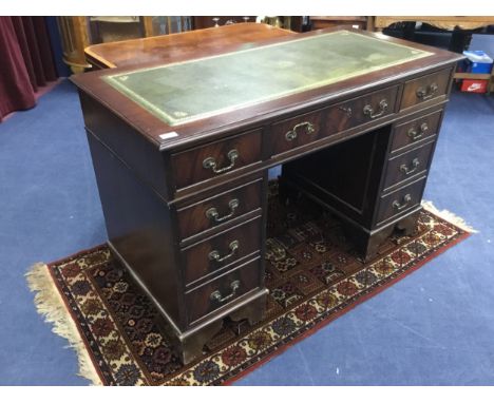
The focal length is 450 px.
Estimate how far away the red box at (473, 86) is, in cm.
339.3
